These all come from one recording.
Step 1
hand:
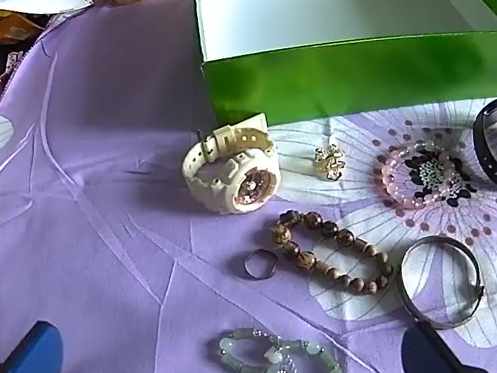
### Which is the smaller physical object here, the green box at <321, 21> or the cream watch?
the cream watch

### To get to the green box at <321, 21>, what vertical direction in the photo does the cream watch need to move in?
up

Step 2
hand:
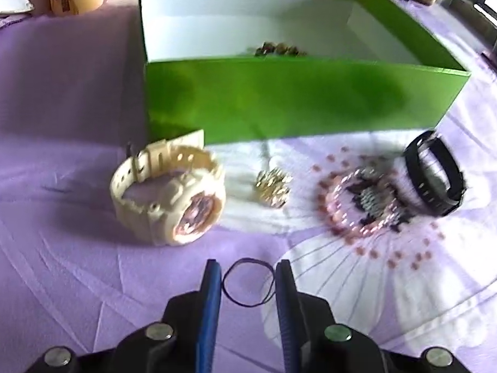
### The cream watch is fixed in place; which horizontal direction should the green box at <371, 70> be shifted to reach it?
left

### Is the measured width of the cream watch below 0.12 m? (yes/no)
yes

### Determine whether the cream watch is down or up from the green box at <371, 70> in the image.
down

